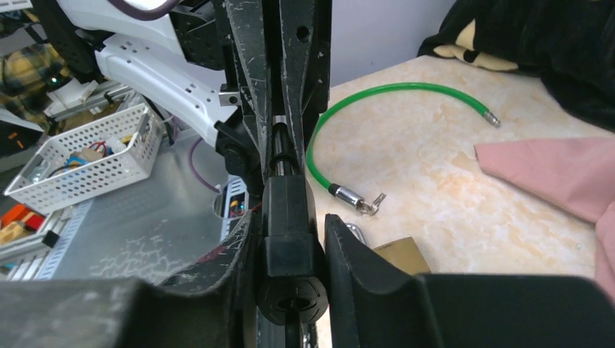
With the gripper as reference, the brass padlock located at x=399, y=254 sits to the right.
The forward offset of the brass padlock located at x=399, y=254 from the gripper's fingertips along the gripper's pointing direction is 8.5 centimeters.
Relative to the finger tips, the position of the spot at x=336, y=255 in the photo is lower.
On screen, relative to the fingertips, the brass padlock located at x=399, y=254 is lower.
